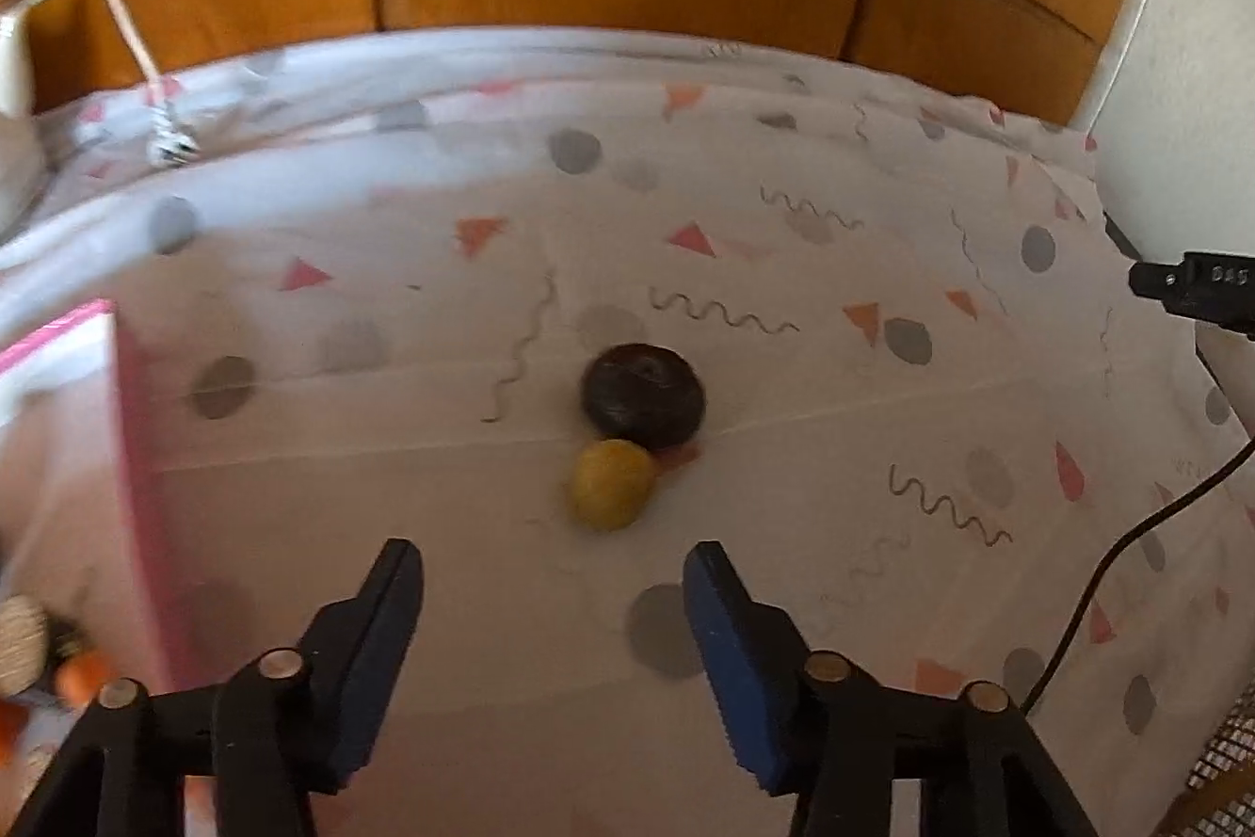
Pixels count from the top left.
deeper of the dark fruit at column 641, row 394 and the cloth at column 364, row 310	cloth
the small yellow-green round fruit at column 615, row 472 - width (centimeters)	2.4
